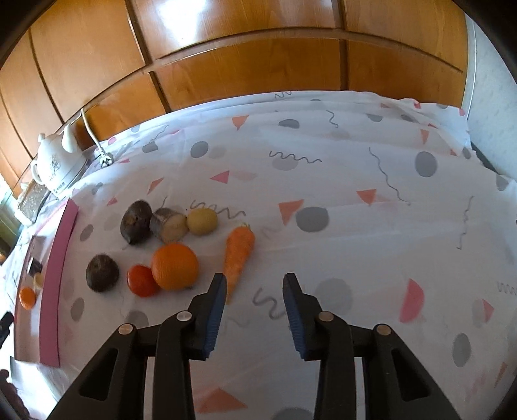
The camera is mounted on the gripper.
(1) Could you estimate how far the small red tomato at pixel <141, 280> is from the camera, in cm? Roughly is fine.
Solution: 14 cm.
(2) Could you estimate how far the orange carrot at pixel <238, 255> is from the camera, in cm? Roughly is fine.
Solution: 15 cm.
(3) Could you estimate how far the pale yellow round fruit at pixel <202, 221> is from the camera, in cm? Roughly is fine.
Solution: 18 cm.
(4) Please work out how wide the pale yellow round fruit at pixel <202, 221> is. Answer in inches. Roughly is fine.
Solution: Somewhere near 1 in.
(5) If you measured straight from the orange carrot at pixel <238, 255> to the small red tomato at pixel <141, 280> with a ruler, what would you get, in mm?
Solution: Estimated: 84 mm.
